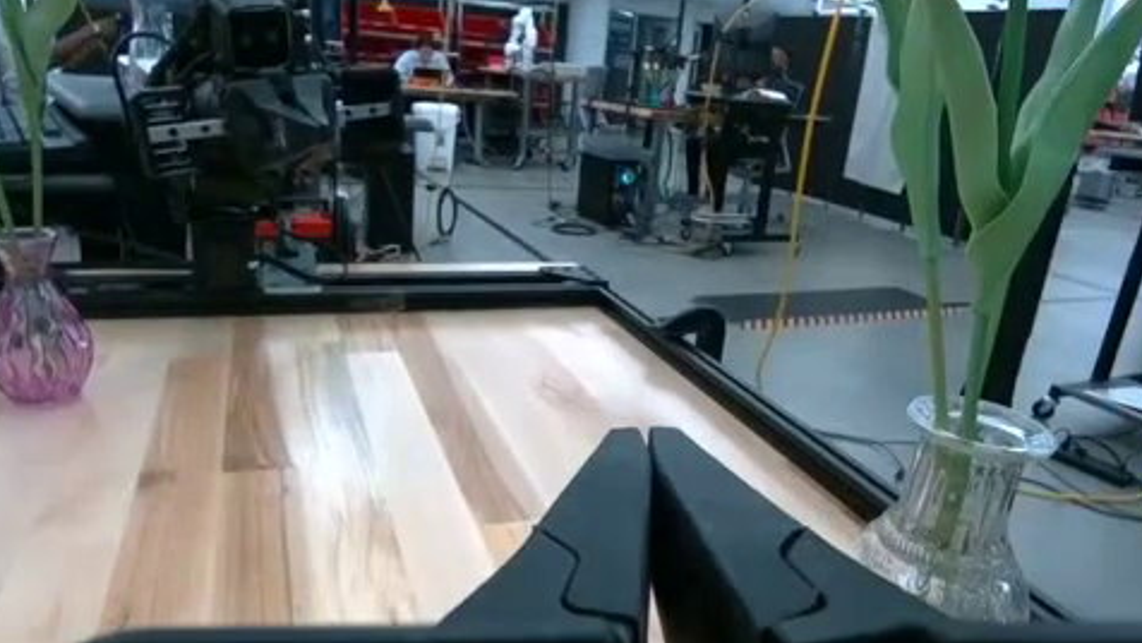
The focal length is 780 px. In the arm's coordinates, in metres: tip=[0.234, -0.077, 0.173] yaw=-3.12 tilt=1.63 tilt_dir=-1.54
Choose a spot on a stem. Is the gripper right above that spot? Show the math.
Stem: at (1011, 63)
Spot straight below the gripper: below the image
Gap right in the image: about 0.100 m
Gap up in the image: about 0.122 m
Image right, in the arm's axes = (cos(yaw), sin(yaw)) = (cos(-3.12), sin(-3.12)) = (-1.000, -0.022)
Image up, in the arm's axes = (-sin(yaw), cos(yaw)) = (0.022, -1.000)
Move = gap right * image right + gap up * image up = 0.100 * (-1.000, -0.022) + 0.122 * (0.022, -1.000) = (-0.097, -0.124) m
New position = tip + move = (0.234, -0.077) + (-0.097, -0.124) = (0.137, -0.201) m
Length of the move = sqrt((-0.097)^2 + (-0.124)^2) = 0.157 m
Lined up (within 0.02 m)? 0.157 >= 0.02, so no
